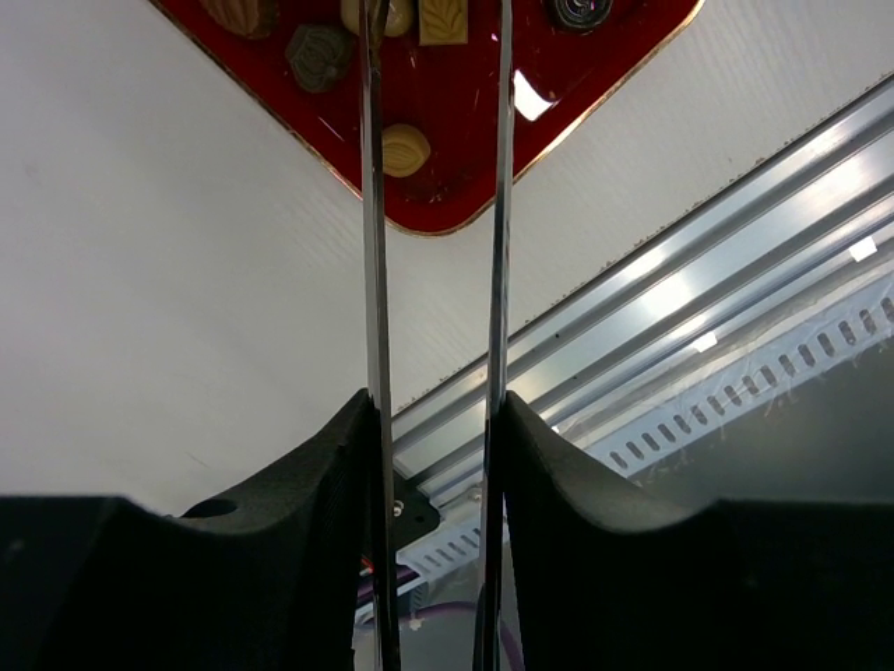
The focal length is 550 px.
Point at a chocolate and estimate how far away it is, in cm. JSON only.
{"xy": [317, 52], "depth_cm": 21.7}
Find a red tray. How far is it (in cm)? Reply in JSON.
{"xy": [439, 90], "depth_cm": 23.6}
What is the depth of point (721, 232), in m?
0.269
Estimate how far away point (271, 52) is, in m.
0.224
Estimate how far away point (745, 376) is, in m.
0.311
